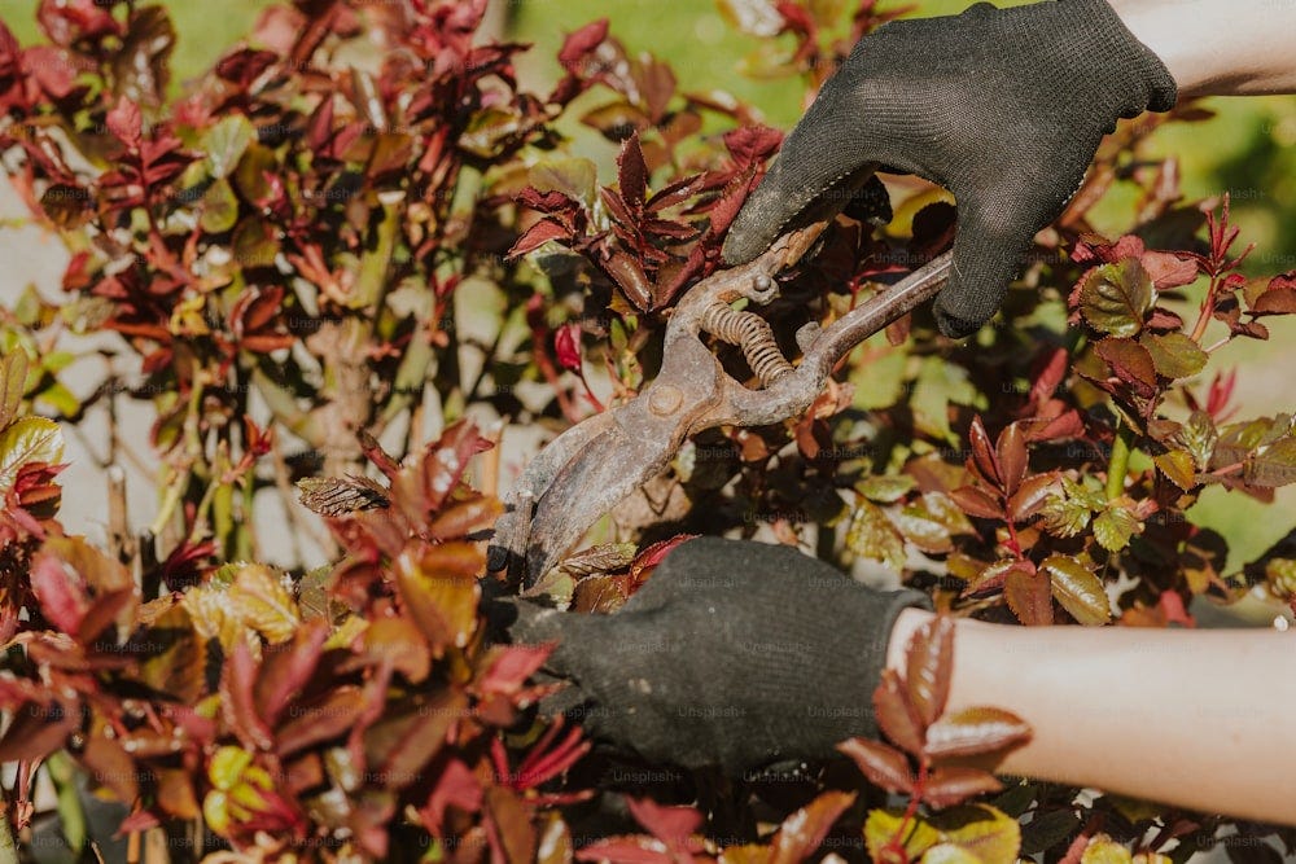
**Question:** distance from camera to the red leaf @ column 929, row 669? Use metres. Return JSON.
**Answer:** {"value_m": 0.47}

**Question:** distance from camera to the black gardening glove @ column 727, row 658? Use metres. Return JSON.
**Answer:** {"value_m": 0.50}

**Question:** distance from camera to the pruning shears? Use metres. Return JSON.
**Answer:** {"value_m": 0.59}

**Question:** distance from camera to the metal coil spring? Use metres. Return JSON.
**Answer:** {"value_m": 0.59}

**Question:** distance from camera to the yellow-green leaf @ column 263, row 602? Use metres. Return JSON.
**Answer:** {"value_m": 0.50}

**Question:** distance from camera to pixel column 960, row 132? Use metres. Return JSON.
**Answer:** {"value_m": 0.64}

